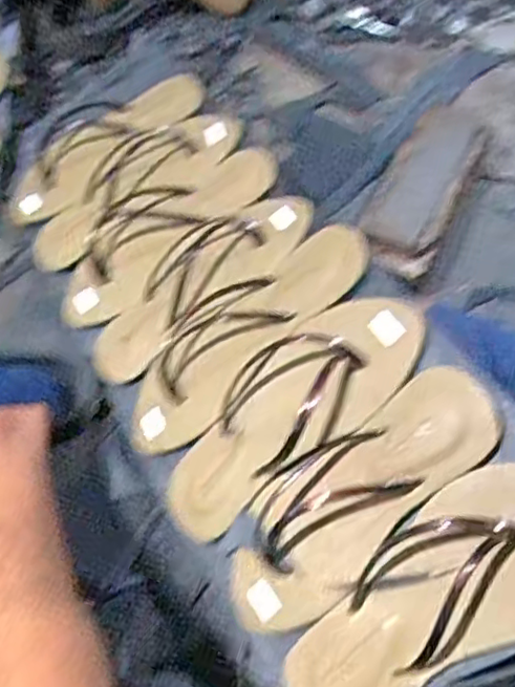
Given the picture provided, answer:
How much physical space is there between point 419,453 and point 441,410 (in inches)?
1.29

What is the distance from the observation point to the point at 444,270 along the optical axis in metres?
0.661

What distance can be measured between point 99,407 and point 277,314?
0.195m

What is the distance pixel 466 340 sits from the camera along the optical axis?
489mm

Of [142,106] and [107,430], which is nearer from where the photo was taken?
[107,430]

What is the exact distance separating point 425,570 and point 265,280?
25.9 centimetres

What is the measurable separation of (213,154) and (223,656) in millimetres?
459

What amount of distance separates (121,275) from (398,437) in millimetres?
327

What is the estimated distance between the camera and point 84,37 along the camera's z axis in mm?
836

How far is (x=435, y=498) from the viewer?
44.3cm

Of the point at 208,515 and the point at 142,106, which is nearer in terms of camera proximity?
the point at 208,515

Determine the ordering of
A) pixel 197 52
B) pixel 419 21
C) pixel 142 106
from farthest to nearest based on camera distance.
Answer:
pixel 419 21 → pixel 197 52 → pixel 142 106

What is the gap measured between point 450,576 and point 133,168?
19.16 inches

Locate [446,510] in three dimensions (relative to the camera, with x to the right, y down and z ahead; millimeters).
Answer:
(122, 108, 436)

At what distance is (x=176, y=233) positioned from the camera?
25.53 inches

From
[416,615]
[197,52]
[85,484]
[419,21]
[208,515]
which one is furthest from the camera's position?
[419,21]

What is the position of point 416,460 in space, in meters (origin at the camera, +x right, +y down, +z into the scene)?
(0.108, 0.079, 0.455)

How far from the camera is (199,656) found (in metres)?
0.513

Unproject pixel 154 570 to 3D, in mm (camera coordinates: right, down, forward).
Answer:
(-85, 186, 547)

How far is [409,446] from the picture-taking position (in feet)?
1.504

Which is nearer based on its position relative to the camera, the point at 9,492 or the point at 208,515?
the point at 9,492

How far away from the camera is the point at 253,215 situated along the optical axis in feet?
2.003

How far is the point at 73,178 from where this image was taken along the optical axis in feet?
2.328
